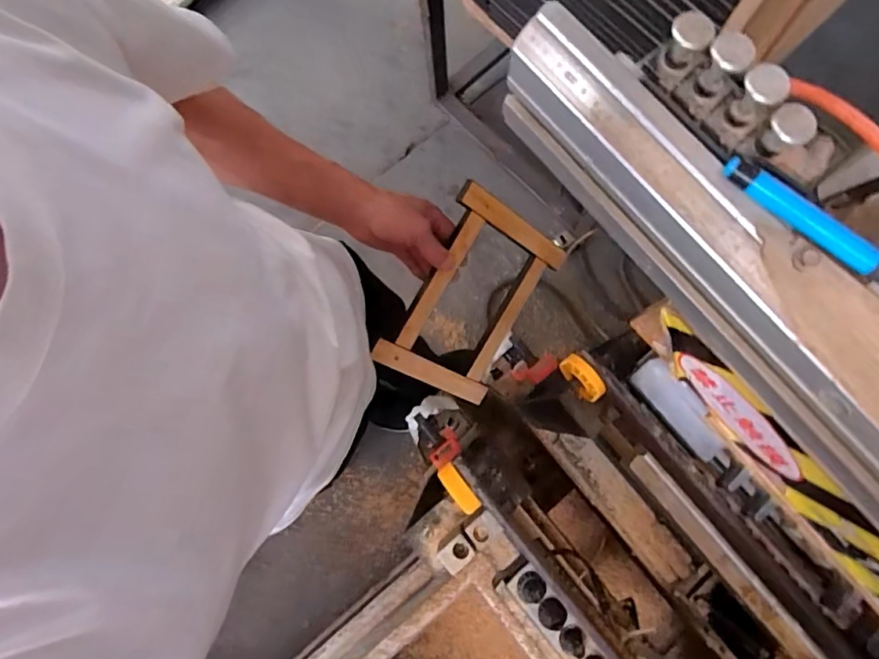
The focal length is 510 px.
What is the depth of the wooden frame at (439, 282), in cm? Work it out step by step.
Opposite edges: (518, 214), (424, 383)
Physical size ~ 24.4 cm
Size in the image = sqrt((518 - 424)**2 + (383 - 214)**2) = 193 px
Distance from the camera = focal length * physical size / size in the image = 510 * 24.4 / 193 = 64.5 cm
